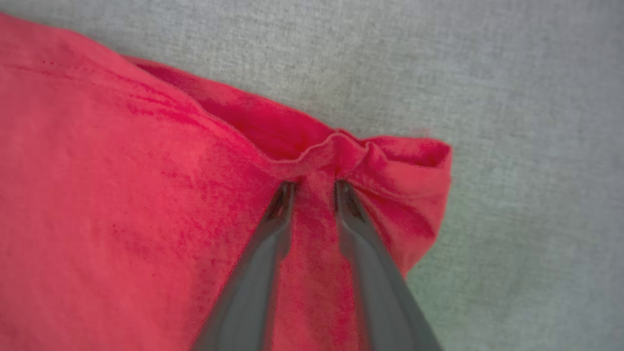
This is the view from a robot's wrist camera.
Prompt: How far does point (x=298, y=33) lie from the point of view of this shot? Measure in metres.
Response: about 0.092 metres

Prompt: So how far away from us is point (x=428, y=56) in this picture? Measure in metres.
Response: about 0.093 metres

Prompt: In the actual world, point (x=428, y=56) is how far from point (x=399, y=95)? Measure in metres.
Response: about 0.019 metres

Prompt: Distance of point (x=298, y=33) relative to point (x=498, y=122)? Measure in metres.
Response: about 0.089 metres

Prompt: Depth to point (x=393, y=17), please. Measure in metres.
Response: about 0.091 metres

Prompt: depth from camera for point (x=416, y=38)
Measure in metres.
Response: about 0.092 metres

